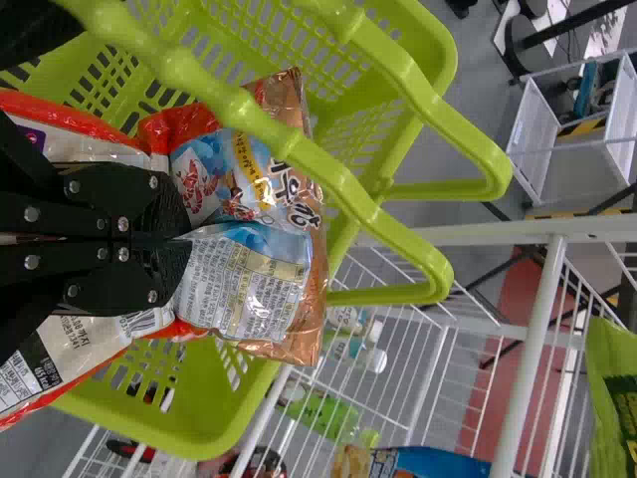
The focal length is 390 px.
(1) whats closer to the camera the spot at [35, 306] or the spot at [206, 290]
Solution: The spot at [35, 306]
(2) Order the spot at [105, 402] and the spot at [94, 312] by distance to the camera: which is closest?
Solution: The spot at [94, 312]
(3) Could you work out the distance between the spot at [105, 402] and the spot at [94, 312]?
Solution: 15.5 cm
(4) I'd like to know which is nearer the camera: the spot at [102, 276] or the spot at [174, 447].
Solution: The spot at [102, 276]
